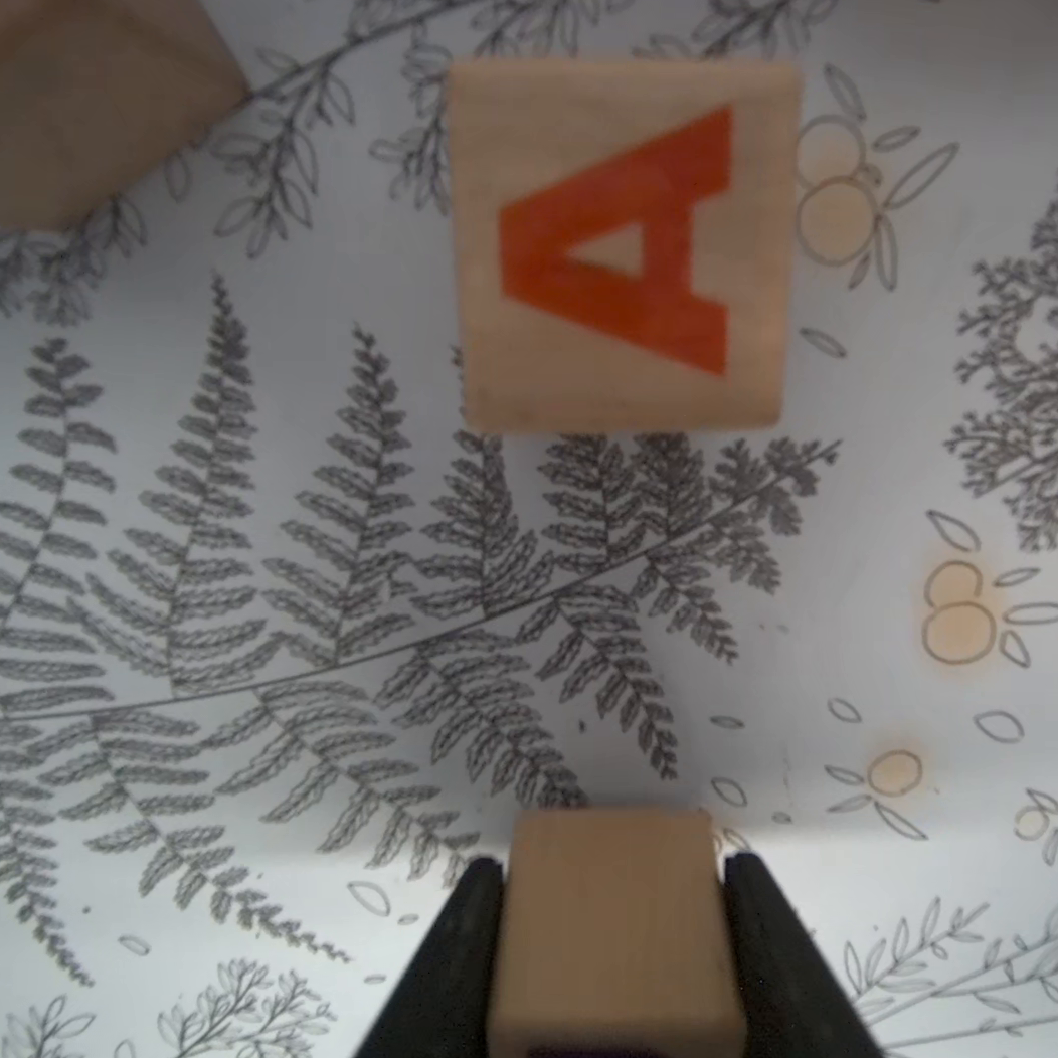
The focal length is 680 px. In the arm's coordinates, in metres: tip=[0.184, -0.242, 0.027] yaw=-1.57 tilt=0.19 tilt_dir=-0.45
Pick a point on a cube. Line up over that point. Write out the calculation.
Cube: at (618, 1025)
Going straight down, the gripper lands at: (604, 883)
Offset right in the image: about 0.000 m
Offset up in the image: about 0.002 m
Image right, in the arm's axes = (cos(yaw), sin(yaw)) = (cos(-1.57), sin(-1.57)) = (0.001, -1.000)
Image up, in the arm's axes = (-sin(yaw), cos(yaw)) = (1.000, 0.001)
Move = offset right * image right + offset up * image up = 0.000 * (0.001, -1.000) + 0.002 * (1.000, 0.001) = (0.002, 0.000) m
Target = tip + move = (0.184, -0.242) + (0.002, 0.000) = (0.186, -0.242) m
Distance to move = sqrt(0.002^2 + 0.000^2) = 0.002 m
Already lined up (within 0.02 m)? 0.002 < 0.02, so yes
